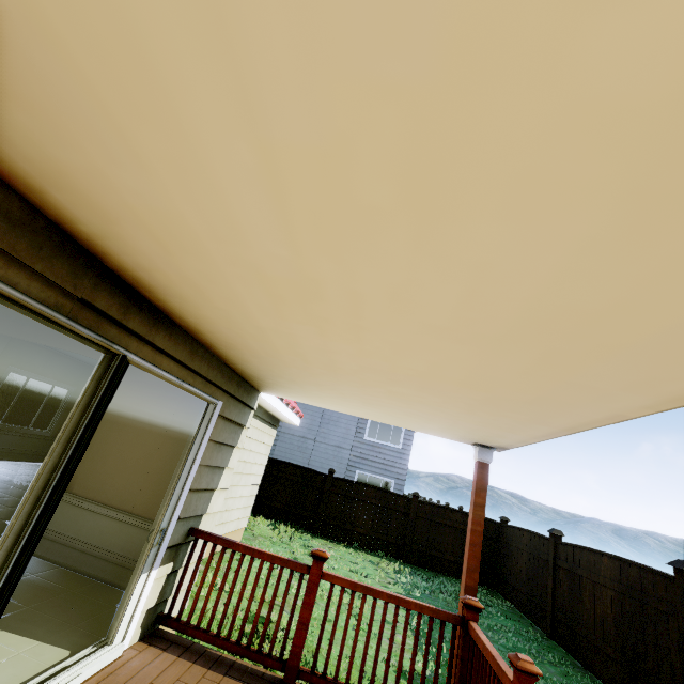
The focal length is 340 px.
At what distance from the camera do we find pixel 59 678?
87.7 inches

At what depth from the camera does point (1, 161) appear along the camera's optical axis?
4.18ft

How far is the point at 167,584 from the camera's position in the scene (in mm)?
3291

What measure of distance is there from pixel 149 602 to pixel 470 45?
4.21 metres

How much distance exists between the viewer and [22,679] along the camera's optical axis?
2271 mm

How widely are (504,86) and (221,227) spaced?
1004 mm

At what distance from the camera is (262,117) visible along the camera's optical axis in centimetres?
83

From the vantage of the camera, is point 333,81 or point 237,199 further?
point 237,199

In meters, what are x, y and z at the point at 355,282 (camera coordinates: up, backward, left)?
(0.24, -1.41, -0.06)

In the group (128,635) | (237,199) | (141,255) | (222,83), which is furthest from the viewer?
(128,635)

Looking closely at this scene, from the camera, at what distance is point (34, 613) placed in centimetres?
296

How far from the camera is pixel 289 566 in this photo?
3295 mm

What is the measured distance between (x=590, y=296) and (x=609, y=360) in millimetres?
531

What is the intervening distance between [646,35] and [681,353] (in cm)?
121

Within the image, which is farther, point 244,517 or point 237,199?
point 244,517

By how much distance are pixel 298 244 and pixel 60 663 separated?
3.53 m

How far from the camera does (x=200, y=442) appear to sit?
11.0 ft

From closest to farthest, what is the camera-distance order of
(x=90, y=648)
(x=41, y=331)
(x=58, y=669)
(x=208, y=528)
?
(x=58, y=669) < (x=90, y=648) < (x=208, y=528) < (x=41, y=331)

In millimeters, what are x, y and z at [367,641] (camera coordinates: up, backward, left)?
(-2671, -3047, -224)

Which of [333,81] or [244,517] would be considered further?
[244,517]

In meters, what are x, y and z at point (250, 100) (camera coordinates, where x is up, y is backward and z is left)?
(0.56, -0.80, 0.21)

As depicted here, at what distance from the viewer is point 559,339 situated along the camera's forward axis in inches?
55.4

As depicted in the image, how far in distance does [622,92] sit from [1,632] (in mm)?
4591
